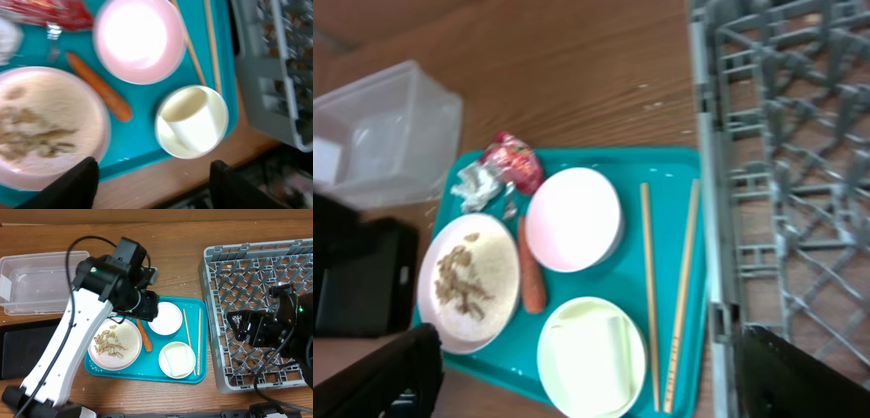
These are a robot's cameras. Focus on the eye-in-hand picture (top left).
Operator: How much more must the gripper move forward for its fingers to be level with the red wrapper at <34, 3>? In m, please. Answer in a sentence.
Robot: The gripper's remaining advance to be level with the red wrapper at <34, 3> is 0.200 metres.
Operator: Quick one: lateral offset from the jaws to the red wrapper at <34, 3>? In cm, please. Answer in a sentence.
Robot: Taken left-right from the claw, the red wrapper at <34, 3> is located 14.5 centimetres left.
